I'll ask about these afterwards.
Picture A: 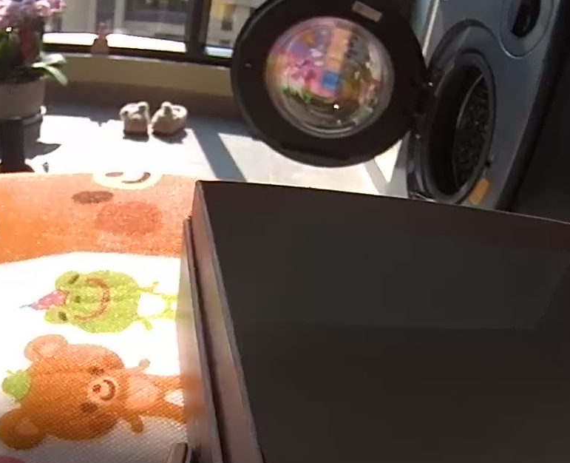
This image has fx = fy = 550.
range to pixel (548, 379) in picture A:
23.7 cm.
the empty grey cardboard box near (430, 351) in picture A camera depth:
22.9 cm.
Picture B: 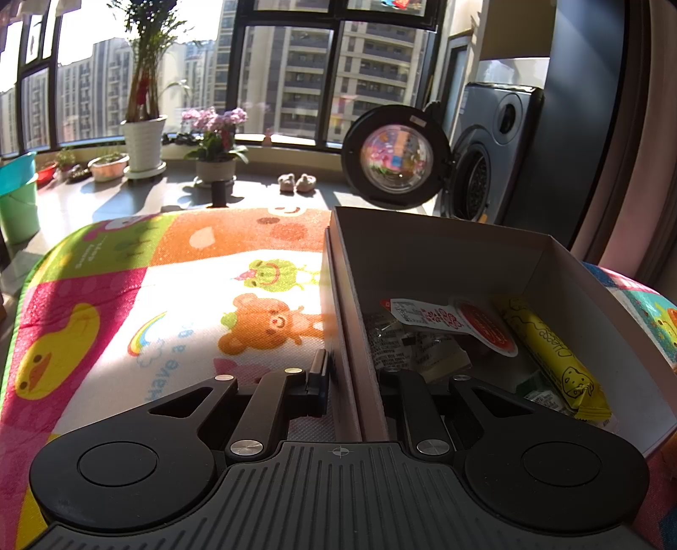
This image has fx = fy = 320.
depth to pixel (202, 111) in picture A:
216.1 cm.
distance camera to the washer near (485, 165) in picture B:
100.6 cm.
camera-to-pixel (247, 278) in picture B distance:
24.8 cm.
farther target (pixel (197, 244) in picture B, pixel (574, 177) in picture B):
Pixel (574, 177) in picture B.
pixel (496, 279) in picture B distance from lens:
24.6 cm.
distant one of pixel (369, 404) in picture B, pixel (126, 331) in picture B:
Pixel (126, 331) in picture B.
